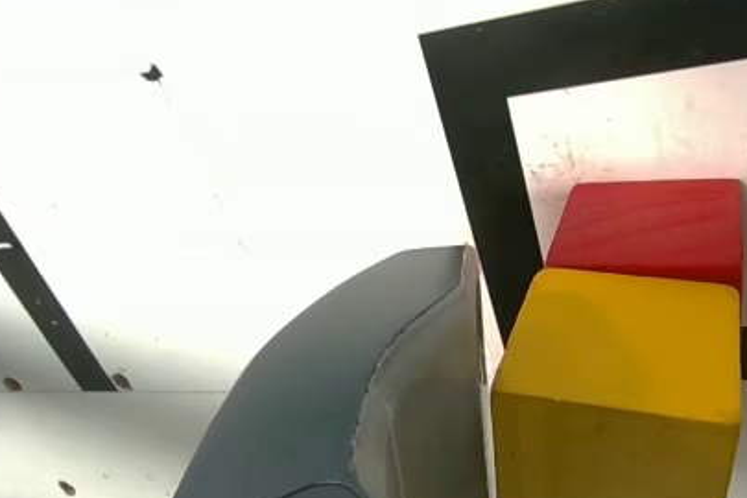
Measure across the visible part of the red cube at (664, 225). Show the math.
Real span ≈ 4.0 cm
Edge pixels: (564, 213), (739, 235)
Span in pixels = √((739 − 564)² + (235 − 213)²) = 176 px
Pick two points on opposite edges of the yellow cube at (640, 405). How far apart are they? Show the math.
Real span ≈ 3.9 cm
Edge pixels: (493, 401), (738, 408)
Span in pixels = √((738 − 493)² + (408 − 401)²) = 245 px
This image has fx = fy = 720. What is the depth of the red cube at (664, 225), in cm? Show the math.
Depth = focal length × real span / span in pixels = 720 × 4.0 / 176 = 16.4 cm
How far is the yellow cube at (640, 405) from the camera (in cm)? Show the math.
Depth = focal length × real span / span in pixels = 720 × 3.9 / 245 = 11.5 cm
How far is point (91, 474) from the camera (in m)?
0.34
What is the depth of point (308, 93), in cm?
18.8
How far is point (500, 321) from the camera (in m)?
0.21
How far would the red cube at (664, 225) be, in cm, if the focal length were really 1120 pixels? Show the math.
Depth = focal length × real span / span in pixels = 1120 × 4.0 / 176 = 25.5 cm
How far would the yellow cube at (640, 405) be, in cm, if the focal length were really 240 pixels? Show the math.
Depth = focal length × real span / span in pixels = 240 × 3.9 / 245 = 3.8 cm
